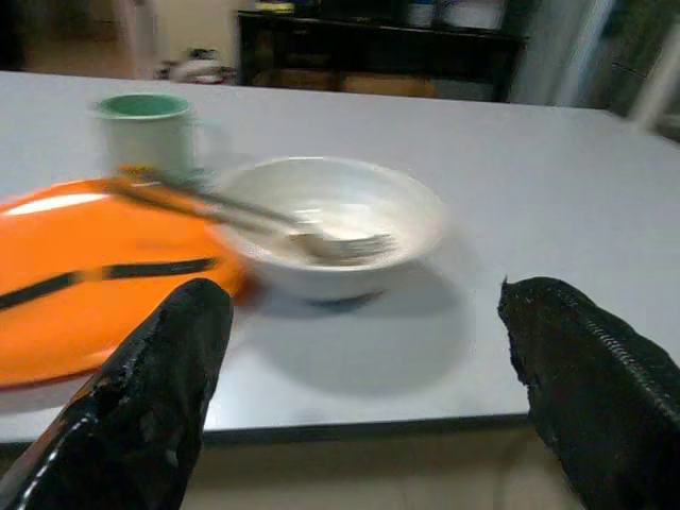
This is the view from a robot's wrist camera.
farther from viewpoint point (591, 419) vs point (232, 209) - Point (232, 209).
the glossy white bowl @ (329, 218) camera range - 34.9 cm.
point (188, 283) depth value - 9.2 cm.
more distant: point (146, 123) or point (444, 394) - Point (146, 123).
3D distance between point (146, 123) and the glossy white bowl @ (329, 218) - 18.1 cm.
